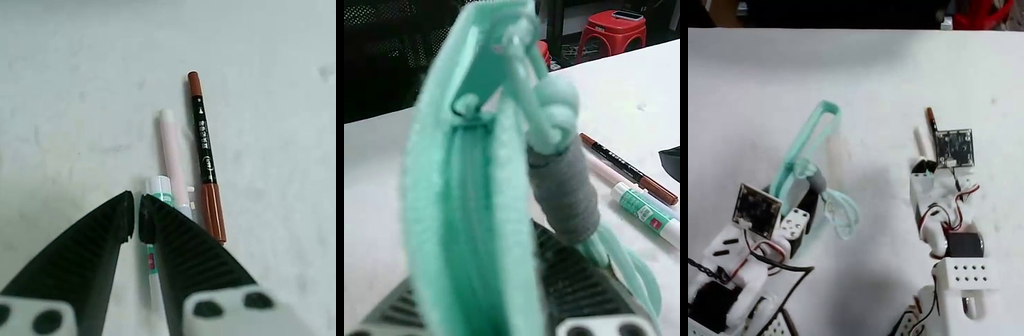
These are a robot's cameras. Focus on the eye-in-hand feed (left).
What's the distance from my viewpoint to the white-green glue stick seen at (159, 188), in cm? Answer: Approx. 23.4 centimetres.
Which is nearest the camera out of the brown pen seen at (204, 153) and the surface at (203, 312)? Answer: The surface at (203, 312).
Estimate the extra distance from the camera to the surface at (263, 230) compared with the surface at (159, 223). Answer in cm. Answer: Approx. 13.2 centimetres.
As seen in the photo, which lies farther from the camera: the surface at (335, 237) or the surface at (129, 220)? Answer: The surface at (335, 237).
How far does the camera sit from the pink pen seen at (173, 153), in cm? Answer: Approx. 26.1 centimetres.
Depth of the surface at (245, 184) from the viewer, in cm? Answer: Approx. 27.2 centimetres.
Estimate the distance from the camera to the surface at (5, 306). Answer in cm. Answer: Approx. 7.6 centimetres.
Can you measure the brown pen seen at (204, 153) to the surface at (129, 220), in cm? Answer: Approx. 14.6 centimetres.
